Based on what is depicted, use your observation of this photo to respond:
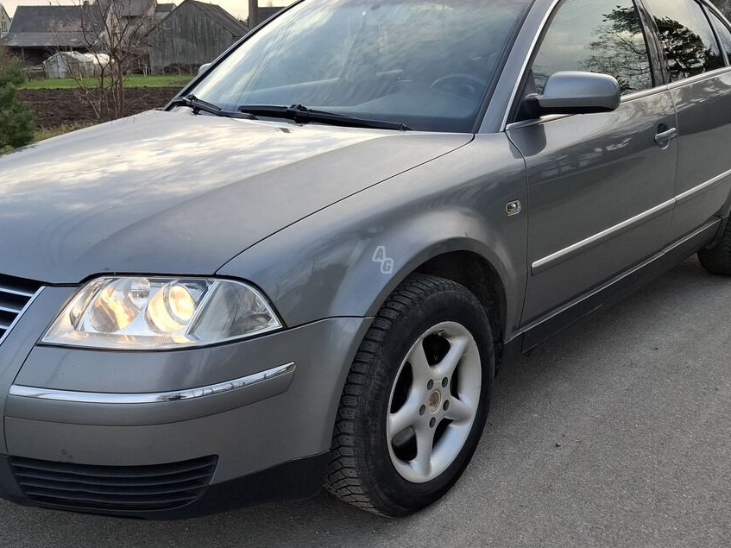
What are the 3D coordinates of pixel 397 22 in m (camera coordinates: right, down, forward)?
(0.13, -1.02, 3.45)

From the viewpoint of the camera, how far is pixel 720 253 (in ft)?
15.9

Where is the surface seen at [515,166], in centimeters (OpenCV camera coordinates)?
(51, -36, 288)

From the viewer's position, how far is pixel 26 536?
2.63 meters

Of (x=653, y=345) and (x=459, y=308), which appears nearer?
(x=459, y=308)

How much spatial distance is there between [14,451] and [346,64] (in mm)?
1986

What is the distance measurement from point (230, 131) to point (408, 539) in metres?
1.52

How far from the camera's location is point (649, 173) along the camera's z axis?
3.64 meters

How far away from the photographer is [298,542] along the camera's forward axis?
8.42ft

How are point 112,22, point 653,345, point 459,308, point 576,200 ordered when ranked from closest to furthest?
point 459,308 → point 576,200 → point 653,345 → point 112,22

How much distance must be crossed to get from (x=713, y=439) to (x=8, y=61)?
15447mm

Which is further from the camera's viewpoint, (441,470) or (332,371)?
(441,470)

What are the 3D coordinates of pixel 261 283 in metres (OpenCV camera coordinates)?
(-0.25, 0.02, 2.11)

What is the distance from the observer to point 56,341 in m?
2.05

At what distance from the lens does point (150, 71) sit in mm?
60943

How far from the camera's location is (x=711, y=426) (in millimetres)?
3196

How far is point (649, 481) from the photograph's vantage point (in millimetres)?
2835

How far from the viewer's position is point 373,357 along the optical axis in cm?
235

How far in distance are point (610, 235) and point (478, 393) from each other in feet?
3.41

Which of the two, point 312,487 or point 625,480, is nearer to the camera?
point 312,487

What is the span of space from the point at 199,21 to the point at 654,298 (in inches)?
2543

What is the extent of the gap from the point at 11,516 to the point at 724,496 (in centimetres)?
227

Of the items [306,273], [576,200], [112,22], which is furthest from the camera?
[112,22]
